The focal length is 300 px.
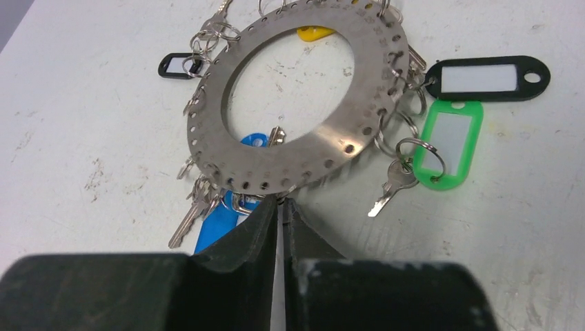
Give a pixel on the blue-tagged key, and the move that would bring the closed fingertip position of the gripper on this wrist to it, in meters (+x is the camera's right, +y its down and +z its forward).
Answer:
[221, 217], offset (-0.034, 0.010, 0.020)

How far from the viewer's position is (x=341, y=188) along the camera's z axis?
5.80 inches

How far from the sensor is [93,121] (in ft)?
0.856

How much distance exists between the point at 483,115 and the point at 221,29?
0.618 feet

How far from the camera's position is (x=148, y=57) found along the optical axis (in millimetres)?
259

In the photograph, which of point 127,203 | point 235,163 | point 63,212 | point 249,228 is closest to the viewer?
point 249,228

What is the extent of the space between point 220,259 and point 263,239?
0.020m

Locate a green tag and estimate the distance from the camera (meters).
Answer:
(448, 141), 0.134 meters

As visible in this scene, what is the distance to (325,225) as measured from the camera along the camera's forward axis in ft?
0.473

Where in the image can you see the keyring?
(303, 152)

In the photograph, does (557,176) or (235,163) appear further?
(235,163)

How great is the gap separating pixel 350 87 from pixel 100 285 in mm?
145

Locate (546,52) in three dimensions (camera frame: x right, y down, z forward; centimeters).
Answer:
(11.3, -5.1, 13.0)

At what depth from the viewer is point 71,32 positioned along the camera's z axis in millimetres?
346

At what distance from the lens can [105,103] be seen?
262mm

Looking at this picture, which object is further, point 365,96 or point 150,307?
point 365,96

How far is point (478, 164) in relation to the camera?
0.126 meters

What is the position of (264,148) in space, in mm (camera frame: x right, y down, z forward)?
(-14, -11, 164)

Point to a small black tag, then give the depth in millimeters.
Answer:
(177,65), 236 millimeters

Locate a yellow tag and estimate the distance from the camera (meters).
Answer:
(314, 31), 0.186 meters

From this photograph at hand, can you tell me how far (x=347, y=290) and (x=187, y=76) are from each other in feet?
0.737

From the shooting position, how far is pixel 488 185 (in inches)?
4.80
